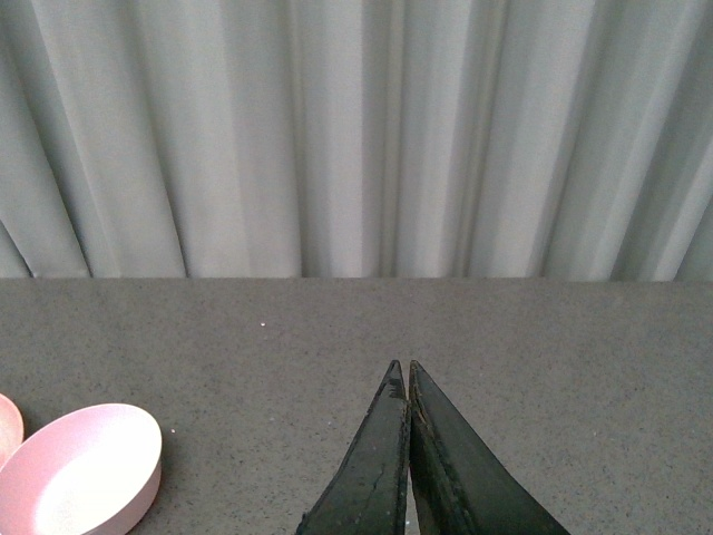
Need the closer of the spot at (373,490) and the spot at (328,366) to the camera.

Between the spot at (328,366) and the spot at (373,490), the nearer to the camera turns out to be the spot at (373,490).

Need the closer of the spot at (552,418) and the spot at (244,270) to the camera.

Between the spot at (244,270) and the spot at (552,418), the nearer to the camera turns out to be the spot at (552,418).

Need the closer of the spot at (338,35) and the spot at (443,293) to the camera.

Between the spot at (443,293) and the spot at (338,35), the nearer to the camera turns out to be the spot at (338,35).

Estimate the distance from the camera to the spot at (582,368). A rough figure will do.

Along the camera's viewing axis, the spot at (582,368) is 512 millimeters out.

